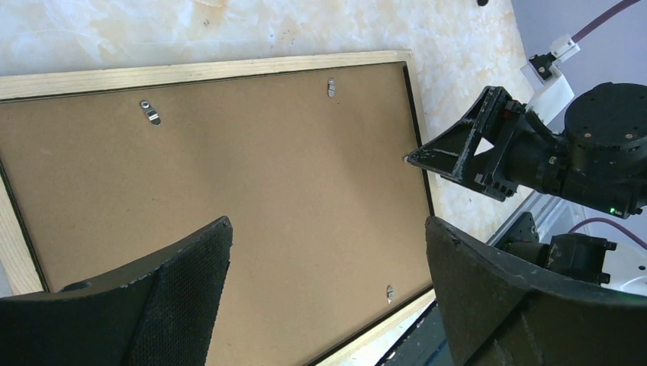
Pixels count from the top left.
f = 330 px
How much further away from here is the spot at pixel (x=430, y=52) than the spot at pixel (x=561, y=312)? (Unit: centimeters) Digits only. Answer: 41.9
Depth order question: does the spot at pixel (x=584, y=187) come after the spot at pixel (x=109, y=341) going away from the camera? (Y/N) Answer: Y
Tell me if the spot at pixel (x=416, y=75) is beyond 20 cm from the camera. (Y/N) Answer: Y
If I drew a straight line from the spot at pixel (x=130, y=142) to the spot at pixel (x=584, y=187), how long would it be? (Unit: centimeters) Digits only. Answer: 39.9
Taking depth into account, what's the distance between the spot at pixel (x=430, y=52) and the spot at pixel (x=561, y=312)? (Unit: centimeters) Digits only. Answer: 48.2
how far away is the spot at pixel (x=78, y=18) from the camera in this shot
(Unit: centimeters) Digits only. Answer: 25.7
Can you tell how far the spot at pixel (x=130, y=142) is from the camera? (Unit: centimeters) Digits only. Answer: 27.4
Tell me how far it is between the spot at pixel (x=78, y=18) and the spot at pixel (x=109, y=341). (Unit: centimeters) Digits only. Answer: 29.4
